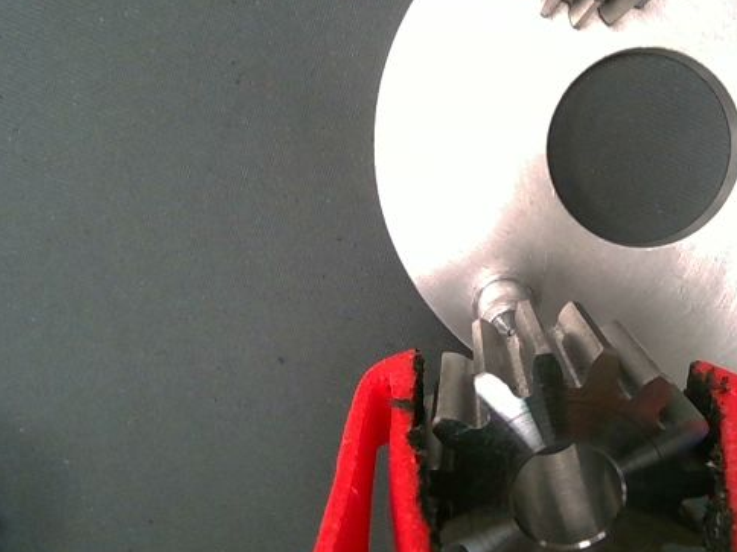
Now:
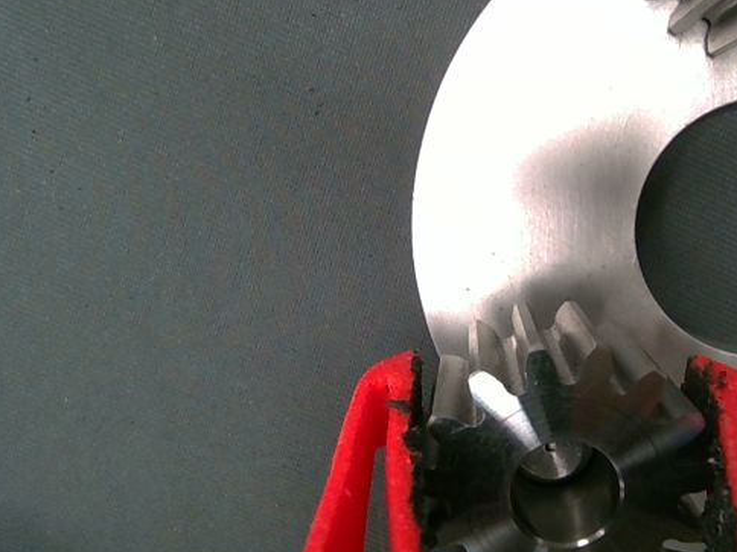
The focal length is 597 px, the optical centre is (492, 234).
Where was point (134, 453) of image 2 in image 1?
[92, 362]
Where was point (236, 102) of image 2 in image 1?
[171, 72]
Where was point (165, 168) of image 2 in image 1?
[113, 126]
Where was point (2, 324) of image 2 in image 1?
out of view
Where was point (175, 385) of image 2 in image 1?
[126, 304]
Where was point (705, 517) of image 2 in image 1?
on the gripper
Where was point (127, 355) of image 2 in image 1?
[84, 280]
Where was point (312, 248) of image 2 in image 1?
[237, 190]
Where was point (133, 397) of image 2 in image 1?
[90, 316]
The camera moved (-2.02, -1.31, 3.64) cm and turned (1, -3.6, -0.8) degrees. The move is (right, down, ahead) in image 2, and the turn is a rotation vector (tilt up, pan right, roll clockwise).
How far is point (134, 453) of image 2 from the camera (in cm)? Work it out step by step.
Same point in image 1: (92, 362)
Lens distortion: small
With the camera's turn undone = (92, 362) rotated by (-1, 3.6, 0.8) degrees = (141, 363)
Shift in y = 363 − 453 = -90 px
Pixels from centre = 363 − 234 = 129 px
Depth = (focal length × move down − pixels from centre × move ahead) / shift = (597 × (-1.31) − 129 × 3.64) / (-90) = (-782.07 − 469.56) / (-90) = -1251.63 / (-90) = 13.9 cm
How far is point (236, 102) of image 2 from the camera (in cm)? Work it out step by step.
Same point in image 1: (171, 72)
Lens distortion: small
With the camera's turn undone = (171, 72) rotated by (-1, 3.6, 0.8) degrees = (221, 84)
Shift in y = 84 − 102 = -18 px
Pixels from centre = 84 − 234 = -150 px
Depth = (focal length × move down − pixels from centre × move ahead) / shift = (597 × (-1.31) − (-150) × 3.64) / (-18) = (-782.07 − (-546)) / (-18) = -236.07 / (-18) = 13.1 cm
